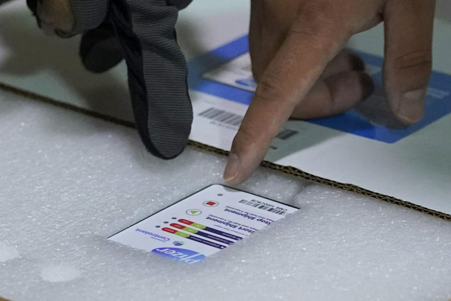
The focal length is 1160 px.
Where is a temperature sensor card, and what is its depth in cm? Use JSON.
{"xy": [202, 224], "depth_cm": 58.4}
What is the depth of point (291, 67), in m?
0.61
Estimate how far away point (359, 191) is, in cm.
60.0
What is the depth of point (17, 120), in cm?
68.3
